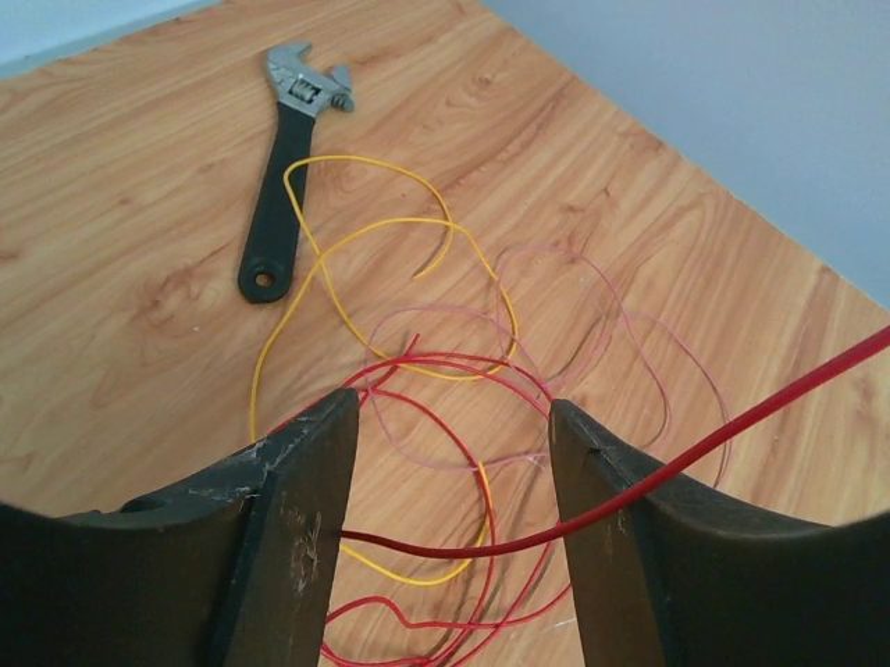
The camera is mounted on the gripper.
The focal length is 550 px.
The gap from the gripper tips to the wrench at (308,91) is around 25.7 centimeters.
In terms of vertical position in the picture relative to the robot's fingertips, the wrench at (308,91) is further up.
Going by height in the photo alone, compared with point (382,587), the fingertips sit higher.
